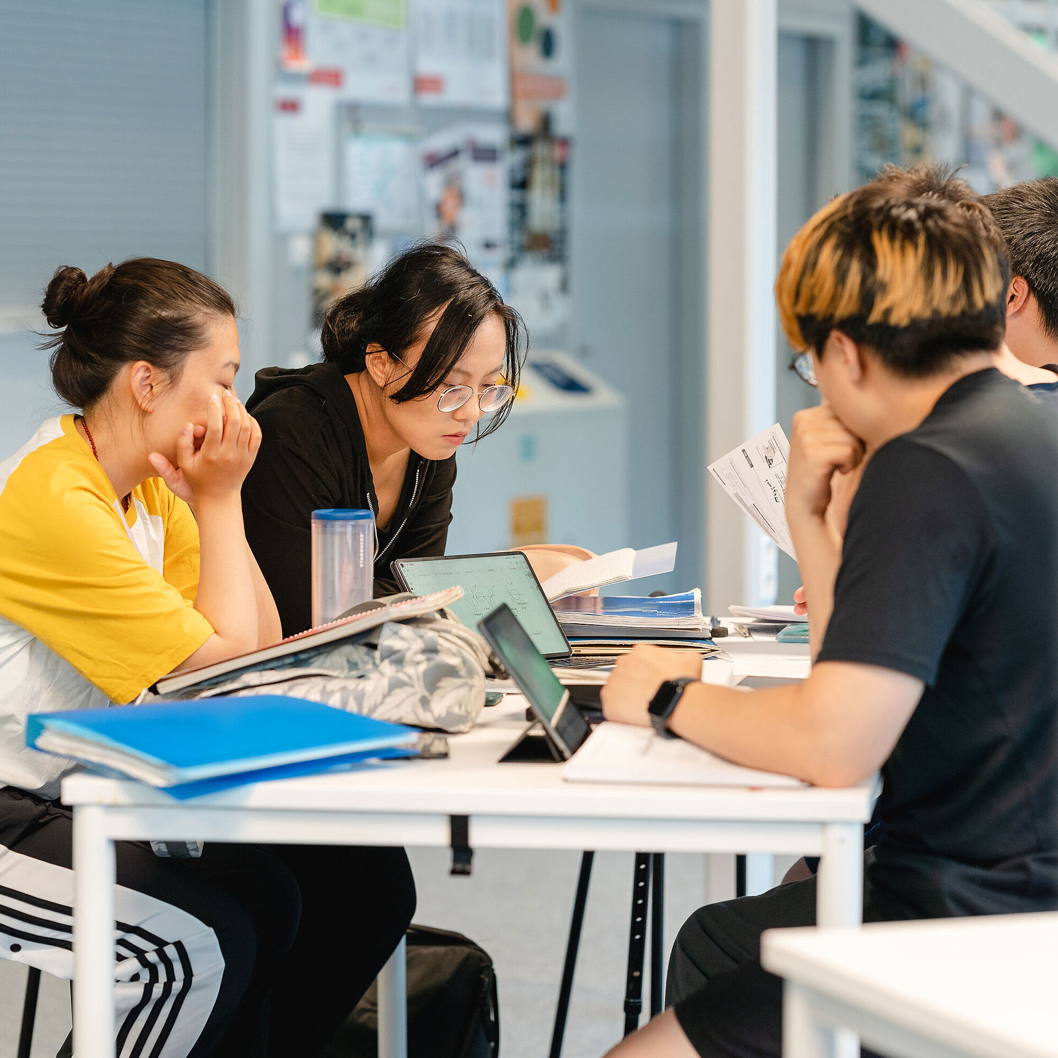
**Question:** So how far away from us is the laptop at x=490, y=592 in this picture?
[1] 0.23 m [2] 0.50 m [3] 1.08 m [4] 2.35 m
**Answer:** [4] 2.35 m

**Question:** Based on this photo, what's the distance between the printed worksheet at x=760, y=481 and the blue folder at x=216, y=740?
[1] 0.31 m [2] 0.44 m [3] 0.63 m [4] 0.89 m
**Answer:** [4] 0.89 m

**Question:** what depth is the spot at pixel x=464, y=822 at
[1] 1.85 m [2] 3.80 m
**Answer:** [1] 1.85 m

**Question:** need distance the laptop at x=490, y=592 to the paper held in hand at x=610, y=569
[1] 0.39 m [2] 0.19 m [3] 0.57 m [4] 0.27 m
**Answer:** [2] 0.19 m

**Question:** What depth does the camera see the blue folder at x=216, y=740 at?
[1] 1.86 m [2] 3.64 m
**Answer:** [1] 1.86 m

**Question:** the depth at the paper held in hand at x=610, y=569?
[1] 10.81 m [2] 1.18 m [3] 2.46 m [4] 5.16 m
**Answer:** [3] 2.46 m

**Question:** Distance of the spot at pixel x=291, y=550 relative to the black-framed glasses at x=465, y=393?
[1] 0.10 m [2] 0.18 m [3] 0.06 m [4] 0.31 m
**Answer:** [4] 0.31 m

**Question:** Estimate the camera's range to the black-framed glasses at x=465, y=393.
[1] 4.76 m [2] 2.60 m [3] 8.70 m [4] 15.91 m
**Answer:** [2] 2.60 m

